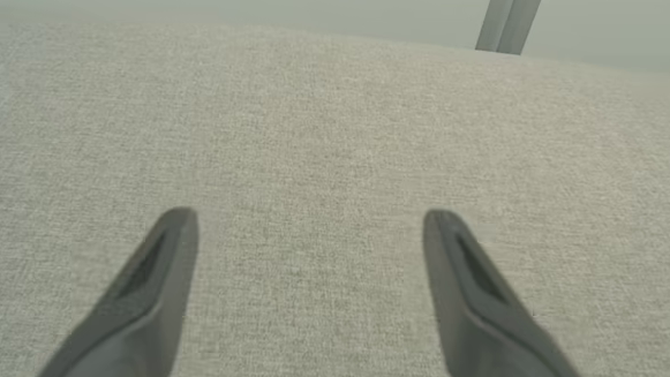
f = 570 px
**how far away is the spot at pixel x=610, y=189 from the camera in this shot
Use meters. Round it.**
0.30 m

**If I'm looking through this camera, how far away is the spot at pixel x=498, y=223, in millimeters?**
265 mm

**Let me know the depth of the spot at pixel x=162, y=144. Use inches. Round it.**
11 in

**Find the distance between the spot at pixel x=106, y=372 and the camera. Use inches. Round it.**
3 in

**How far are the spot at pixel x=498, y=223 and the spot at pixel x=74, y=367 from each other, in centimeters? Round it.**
22 cm

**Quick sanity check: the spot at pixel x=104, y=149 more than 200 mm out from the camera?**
yes

